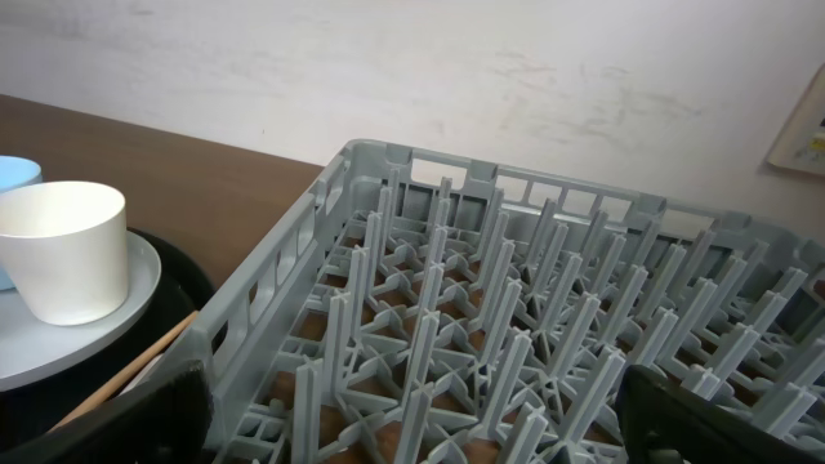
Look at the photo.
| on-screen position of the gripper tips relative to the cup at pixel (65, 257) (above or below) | below |
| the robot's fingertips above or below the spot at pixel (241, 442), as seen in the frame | above |
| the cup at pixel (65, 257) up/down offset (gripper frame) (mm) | down 49 |
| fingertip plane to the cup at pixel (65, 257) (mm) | 152 |
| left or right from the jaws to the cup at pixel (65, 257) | left |
